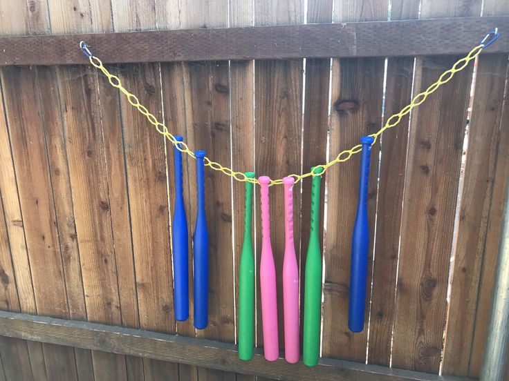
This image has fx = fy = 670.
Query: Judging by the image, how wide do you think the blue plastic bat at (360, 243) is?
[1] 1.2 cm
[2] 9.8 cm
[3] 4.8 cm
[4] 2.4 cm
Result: [3]
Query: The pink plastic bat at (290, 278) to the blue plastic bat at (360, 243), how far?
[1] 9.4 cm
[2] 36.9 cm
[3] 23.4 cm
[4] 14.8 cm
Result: [3]
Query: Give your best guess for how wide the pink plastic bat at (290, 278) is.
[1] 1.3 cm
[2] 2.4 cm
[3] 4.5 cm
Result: [3]
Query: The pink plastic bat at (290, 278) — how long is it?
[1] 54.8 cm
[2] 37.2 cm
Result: [1]
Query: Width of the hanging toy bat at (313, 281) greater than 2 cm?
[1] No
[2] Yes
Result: [2]
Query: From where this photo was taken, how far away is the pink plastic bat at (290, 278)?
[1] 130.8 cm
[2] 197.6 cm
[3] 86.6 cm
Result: [2]
